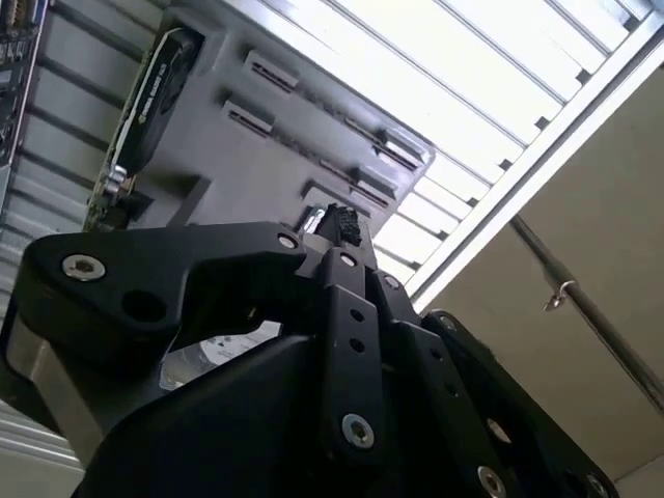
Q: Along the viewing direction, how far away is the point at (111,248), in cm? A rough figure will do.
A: About 8 cm.
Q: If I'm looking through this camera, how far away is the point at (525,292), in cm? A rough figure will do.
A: About 147 cm.
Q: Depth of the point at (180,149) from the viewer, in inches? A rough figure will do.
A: About 12 in.
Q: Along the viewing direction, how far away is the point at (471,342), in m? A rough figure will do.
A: About 0.11 m.
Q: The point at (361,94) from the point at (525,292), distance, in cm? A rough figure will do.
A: About 138 cm.
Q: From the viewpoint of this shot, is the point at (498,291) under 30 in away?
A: No.
